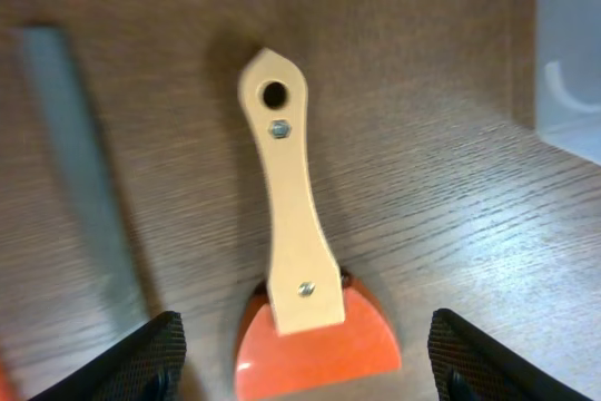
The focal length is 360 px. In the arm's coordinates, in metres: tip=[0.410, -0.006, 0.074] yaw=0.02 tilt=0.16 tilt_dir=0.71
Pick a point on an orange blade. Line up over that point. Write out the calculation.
Orange blade: pixel (338, 352)
Where the gripper would land: (288, 225)
Offset right in the image ~ 0.026 m
Offset up in the image ~ -0.080 m
Image right, in the arm's axes = (cos(yaw), sin(yaw)) = (cos(0.02), sin(0.02)) = (1.000, 0.020)
Image up, in the arm's axes = (-sin(yaw), cos(yaw)) = (-0.020, 1.000)
Move = offset right * image right + offset up * image up = 0.026 * (1.000, 0.020) + (-0.080) * (-0.020, 1.000) = (0.028, -0.079) m
New position = tip + move = (0.410, -0.006) + (0.028, -0.079) = (0.438, -0.085) m
Distance to move = sqrt(0.028**2 + (-0.079)**2) = 0.084 m
Lined up already (within 0.02 m)? 0.084 >= 0.02, so no
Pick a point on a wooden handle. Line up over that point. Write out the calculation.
Wooden handle: pixel (304, 272)
Where the gripper would land: (288, 225)
Offset right in the image ~ 0.007 m
Offset up in the image ~ -0.024 m
Image right, in the arm's axes = (cos(yaw), sin(yaw)) = (cos(0.02), sin(0.02)) = (1.000, 0.020)
Image up, in the arm's axes = (-sin(yaw), cos(yaw)) = (-0.020, 1.000)
Move = offset right * image right + offset up * image up = 0.007 * (1.000, 0.020) + (-0.024) * (-0.020, 1.000) = (0.007, -0.024) m
New position = tip + move = (0.410, -0.006) + (0.007, -0.024) = (0.417, -0.030) m
Distance to move = sqrt(0.007**2 + (-0.024)**2) = 0.025 m
Lined up already (within 0.02 m)? 0.025 >= 0.02, so no
